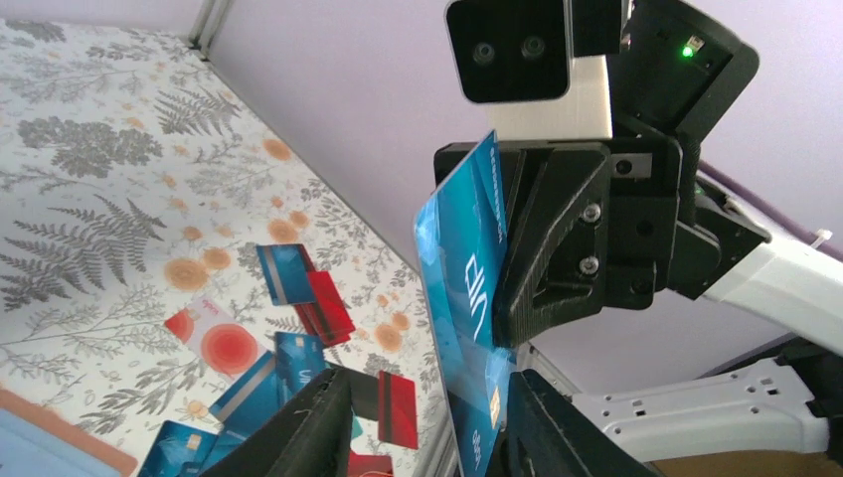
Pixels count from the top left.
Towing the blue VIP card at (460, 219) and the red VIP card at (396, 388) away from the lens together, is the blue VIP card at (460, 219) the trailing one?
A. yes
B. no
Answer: A
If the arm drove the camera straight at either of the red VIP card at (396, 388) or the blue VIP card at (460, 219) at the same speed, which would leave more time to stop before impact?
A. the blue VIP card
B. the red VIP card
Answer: B
